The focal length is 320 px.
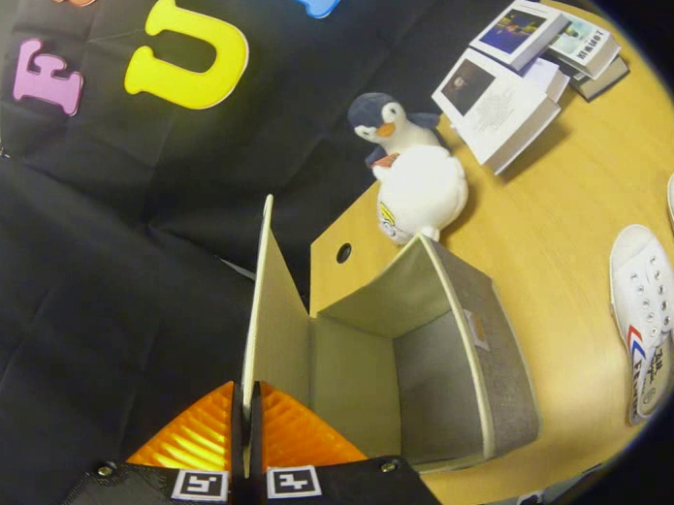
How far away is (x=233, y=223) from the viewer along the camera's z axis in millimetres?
1060

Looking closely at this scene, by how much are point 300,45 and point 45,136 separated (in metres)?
0.911

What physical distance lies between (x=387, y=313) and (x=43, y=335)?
852mm

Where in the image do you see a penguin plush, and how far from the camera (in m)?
[387, 126], 0.529 m

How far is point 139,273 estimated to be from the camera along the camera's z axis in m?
0.866

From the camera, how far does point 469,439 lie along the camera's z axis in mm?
301

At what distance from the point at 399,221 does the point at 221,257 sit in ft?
2.859

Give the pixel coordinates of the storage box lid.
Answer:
(260,305)

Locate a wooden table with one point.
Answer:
[547, 237]

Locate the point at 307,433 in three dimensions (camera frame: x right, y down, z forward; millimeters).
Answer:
(-5, 71, 93)

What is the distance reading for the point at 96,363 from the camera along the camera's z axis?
0.623 m

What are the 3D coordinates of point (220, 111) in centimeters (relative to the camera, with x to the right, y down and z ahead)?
(-28.3, -43.6, 73.0)

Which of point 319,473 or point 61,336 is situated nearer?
point 319,473

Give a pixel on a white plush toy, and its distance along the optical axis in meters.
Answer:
(421, 194), 0.495 meters

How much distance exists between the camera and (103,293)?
29.34 inches

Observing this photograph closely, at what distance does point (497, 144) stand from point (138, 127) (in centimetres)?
90.0

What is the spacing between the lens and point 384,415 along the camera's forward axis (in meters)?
0.386

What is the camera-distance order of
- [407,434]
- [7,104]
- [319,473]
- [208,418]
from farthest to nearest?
[7,104], [407,434], [208,418], [319,473]

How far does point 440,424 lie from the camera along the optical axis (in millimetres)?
349

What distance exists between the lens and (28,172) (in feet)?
2.347

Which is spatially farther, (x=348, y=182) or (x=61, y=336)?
(x=348, y=182)
